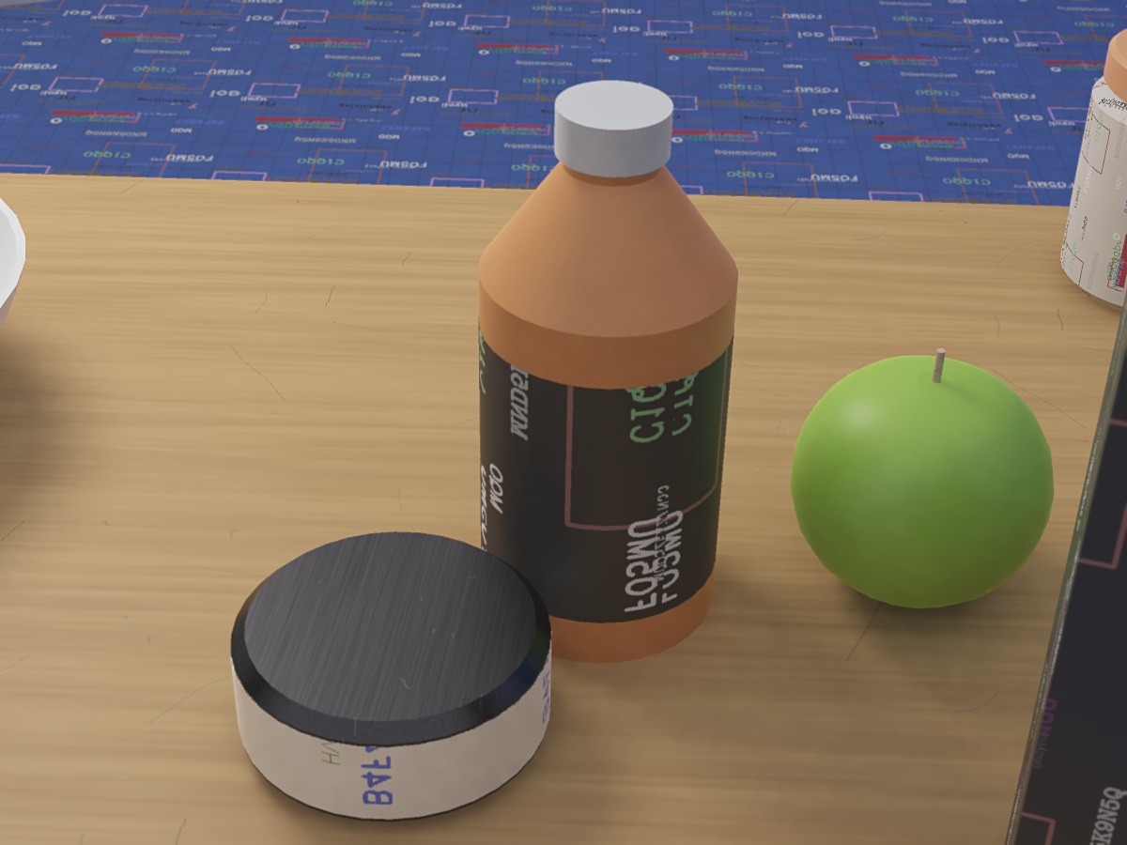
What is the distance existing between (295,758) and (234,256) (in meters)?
0.30

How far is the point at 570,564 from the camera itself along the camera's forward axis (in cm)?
50.2

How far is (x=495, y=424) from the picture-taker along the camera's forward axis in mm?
495

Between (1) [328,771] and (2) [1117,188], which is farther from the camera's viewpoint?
(2) [1117,188]

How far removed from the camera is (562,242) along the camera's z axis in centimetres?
46.3

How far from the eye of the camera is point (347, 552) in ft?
1.66

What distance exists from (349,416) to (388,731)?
0.635ft

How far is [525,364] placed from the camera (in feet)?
1.55

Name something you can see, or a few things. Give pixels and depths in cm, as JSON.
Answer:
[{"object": "bottle", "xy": [607, 383], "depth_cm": 46.7}]

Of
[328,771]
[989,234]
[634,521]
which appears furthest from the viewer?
[989,234]

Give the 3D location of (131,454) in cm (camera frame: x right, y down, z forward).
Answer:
(-14.3, 1.1, 60.2)

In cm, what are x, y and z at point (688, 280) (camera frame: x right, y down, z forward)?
(3.2, -3.7, 46.6)

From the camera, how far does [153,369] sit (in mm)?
646

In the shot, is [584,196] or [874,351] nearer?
[584,196]

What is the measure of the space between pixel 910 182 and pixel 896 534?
7.957 ft

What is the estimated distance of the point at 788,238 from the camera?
0.73 m

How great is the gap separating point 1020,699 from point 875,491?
0.238 feet

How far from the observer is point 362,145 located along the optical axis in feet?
9.60
